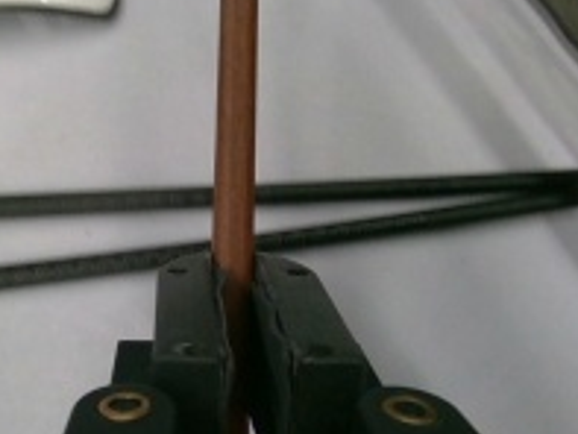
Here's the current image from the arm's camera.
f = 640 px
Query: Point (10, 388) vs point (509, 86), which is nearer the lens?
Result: Point (10, 388).
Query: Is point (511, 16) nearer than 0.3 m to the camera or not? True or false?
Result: True.
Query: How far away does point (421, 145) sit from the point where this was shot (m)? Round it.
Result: Approx. 0.15 m.
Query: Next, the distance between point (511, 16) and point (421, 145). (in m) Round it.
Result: Approx. 0.04 m.
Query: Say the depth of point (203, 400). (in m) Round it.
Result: Approx. 0.07 m.
